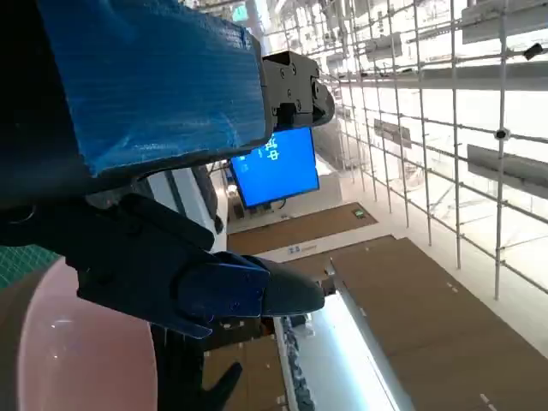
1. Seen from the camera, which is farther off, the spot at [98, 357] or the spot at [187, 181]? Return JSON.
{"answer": "spot at [187, 181]"}
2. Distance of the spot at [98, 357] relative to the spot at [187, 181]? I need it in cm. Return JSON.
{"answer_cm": 87.6}
